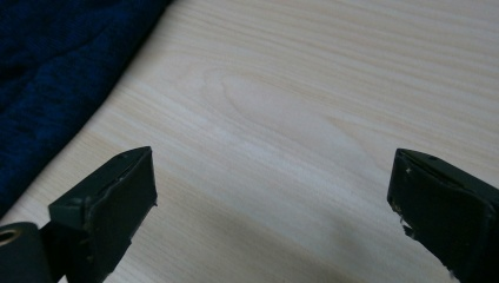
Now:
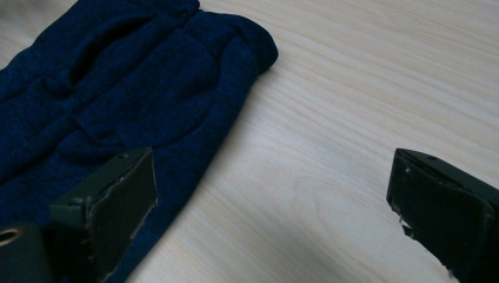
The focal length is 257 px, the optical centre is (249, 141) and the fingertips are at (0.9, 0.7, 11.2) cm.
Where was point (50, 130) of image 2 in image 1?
out of view
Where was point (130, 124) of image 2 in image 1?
[38, 37]
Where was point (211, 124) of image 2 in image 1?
[116, 24]
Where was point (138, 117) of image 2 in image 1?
[46, 31]
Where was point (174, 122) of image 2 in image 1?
[83, 28]
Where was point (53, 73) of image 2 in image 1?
out of view
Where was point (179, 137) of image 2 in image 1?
[87, 40]
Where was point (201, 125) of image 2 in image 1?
[108, 26]
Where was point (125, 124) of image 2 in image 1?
[33, 38]
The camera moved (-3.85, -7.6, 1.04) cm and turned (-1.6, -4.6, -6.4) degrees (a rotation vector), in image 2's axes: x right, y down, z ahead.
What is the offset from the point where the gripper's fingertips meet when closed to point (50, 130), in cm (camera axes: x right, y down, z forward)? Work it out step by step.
Same point in image 1: out of view, so can't triangulate
Estimated depth ≈ 16.6 cm
Right of the camera = (x - centre x) · depth / focal length = (50 - 249) · 16.6 / 257 = -12.9 cm
Down from the camera = (y - centre y) · depth / focal length = (130 - 141) · 16.6 / 257 = -0.7 cm
From the fingertips = (right, down, depth) - fingertips = (-12.9, -0.7, 16.6) - (0.9, 0.7, 11.2) = (-13.8, -1.4, 5.4) cm
Between the fingers? no
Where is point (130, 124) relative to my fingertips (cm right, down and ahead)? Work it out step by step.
Same point in image 1: (38, 37)
Lens distortion: small
With the camera's turn undone = (38, 37) rotated by (1.6, 4.6, 6.4) degrees = (80, 14)
Parallax in y = 14 - 124 = -110 px
Pixels from centre = 14 - 141 = -127 px
Depth = (focal length · move down - pixels from centre · move ahead) / parallax = (257 · (-7.6) - (-127) · 1.04) / (-110) = (-1953.2 - (-132.08)) / (-110) = -1821.12 / (-110) = 16.6 cm
Right of the camera = (x - centre x) · depth / focal length = (130 - 249) · 16.6 / 257 = -7.7 cm
Down from the camera = (y - centre y) · depth / focal length = (124 - 141) · 16.6 / 257 = -1.1 cm
From the fingertips = (right, down, depth) - fingertips = (-7.7, -1.1, 16.6) - (0.9, 0.7, 11.2) = (-8.6, -1.8, 5.4) cm
Between the fingers? no
